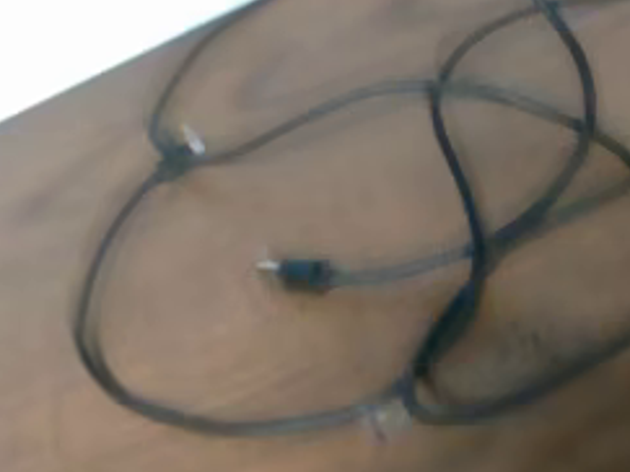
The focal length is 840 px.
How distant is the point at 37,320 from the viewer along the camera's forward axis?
41.1 cm

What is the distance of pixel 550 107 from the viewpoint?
373mm

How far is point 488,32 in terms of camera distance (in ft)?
1.38

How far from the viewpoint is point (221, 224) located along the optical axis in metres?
0.41

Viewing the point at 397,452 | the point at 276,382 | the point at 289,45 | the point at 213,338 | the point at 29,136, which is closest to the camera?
the point at 397,452

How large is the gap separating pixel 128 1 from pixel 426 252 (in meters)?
0.27

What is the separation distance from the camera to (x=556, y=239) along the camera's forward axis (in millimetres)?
330

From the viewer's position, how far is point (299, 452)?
0.31 metres

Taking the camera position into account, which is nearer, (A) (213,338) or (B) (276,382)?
(B) (276,382)

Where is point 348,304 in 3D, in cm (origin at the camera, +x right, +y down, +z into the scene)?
(1.4, 2.8, 34.8)

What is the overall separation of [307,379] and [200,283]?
8.1 centimetres

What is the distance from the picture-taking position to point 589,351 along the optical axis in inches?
11.64

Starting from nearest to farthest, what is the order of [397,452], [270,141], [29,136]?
[397,452]
[270,141]
[29,136]

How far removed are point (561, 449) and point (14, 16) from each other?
0.39 meters

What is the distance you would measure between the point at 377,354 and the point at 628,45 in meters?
0.18

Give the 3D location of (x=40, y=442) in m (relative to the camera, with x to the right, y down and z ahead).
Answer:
(-0.118, 0.088, 0.361)

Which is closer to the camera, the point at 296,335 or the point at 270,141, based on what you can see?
the point at 296,335

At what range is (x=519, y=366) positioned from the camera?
30.2 cm

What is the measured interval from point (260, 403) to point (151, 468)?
0.05 metres

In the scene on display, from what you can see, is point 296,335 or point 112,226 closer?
point 296,335

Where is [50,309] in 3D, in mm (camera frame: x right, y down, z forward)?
(-130, 36, 412)

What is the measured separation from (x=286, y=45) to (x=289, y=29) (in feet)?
0.04

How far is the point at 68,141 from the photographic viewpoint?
0.50 meters
